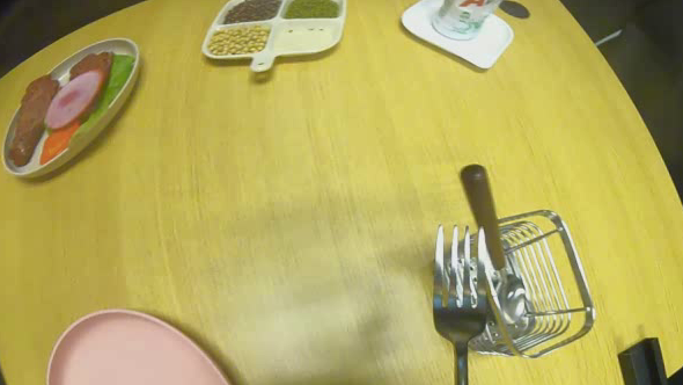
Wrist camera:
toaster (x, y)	not in the image
